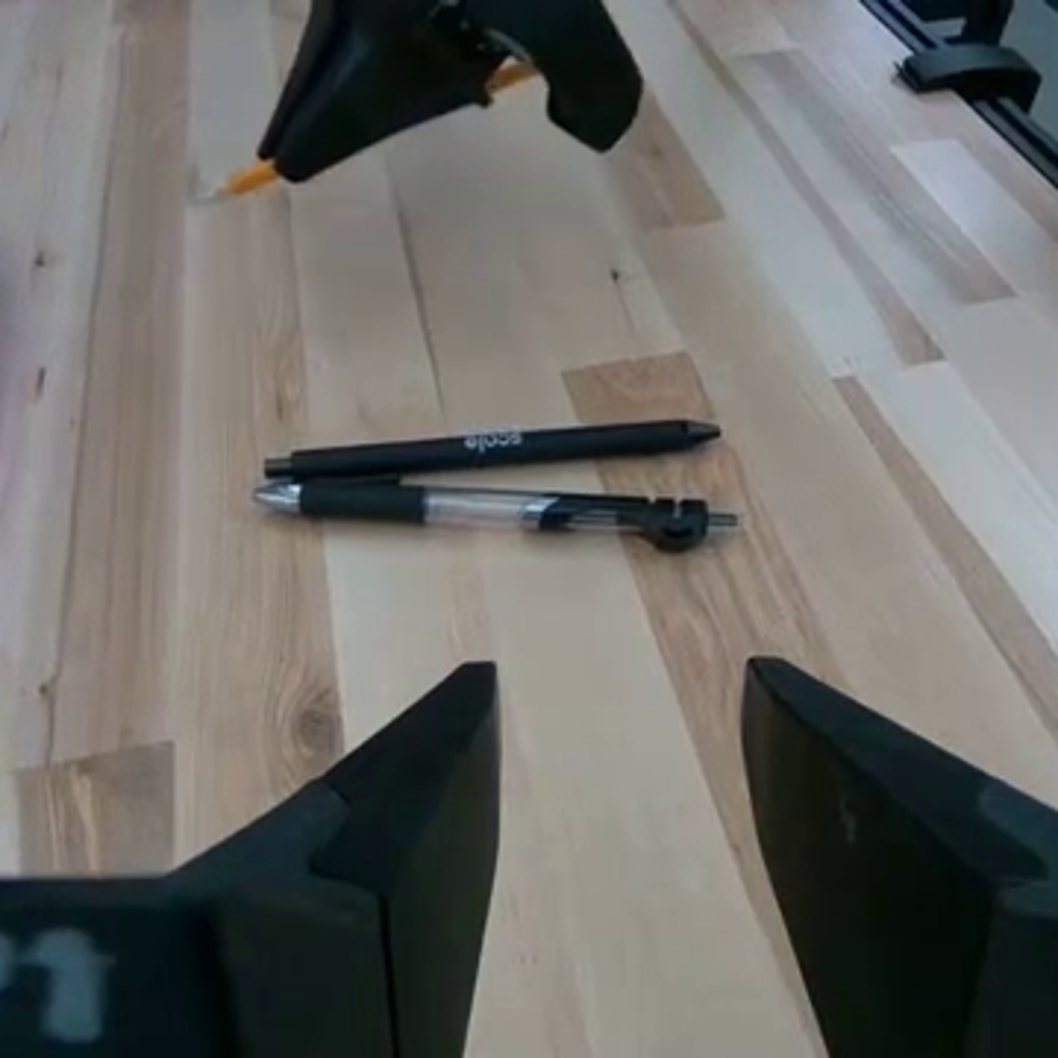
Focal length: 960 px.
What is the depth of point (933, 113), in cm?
44.5
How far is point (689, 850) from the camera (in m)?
0.228
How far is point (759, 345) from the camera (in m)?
0.343
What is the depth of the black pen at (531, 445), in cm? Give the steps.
True size ≈ 14.5 cm
Edge pixels: (265, 468), (719, 430)
Apparent size = √((719 − 265)² + (468 − 430)²) = 456 px
Depth = focal length × true size ÷ apparent size = 960 × 14.5 ÷ 456 = 30.5 cm
